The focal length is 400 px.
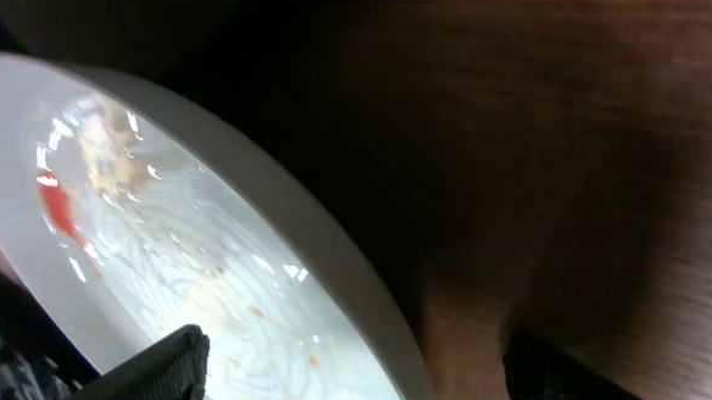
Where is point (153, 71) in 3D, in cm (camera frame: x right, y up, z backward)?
(-6.8, 4.3, -13.1)

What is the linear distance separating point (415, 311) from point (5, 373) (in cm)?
36.8

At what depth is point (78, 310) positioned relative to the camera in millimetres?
153

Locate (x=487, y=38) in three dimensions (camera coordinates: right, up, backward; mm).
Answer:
(25, 31, -76)

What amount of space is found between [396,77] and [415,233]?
0.124 ft

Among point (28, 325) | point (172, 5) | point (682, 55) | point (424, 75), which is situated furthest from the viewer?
point (28, 325)

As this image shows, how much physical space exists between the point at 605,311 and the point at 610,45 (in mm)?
52

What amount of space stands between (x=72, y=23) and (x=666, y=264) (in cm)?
19.7

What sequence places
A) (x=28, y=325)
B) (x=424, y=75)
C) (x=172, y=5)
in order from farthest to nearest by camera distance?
(x=28, y=325)
(x=172, y=5)
(x=424, y=75)

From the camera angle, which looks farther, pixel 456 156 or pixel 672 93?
pixel 456 156

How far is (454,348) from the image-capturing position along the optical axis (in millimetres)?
105

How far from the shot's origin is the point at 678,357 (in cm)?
7.7

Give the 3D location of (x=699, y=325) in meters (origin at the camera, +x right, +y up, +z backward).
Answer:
(0.064, -0.023, -0.073)

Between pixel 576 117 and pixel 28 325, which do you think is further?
pixel 28 325

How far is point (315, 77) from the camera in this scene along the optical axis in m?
0.099

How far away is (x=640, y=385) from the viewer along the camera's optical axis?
83mm

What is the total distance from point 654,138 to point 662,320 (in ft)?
0.119

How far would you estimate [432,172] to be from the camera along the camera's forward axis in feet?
0.299

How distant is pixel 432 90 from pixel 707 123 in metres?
0.047

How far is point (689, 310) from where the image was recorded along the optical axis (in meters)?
0.073

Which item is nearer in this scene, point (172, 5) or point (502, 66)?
point (502, 66)

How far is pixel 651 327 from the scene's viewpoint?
3.06 inches

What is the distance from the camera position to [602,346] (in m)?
0.084
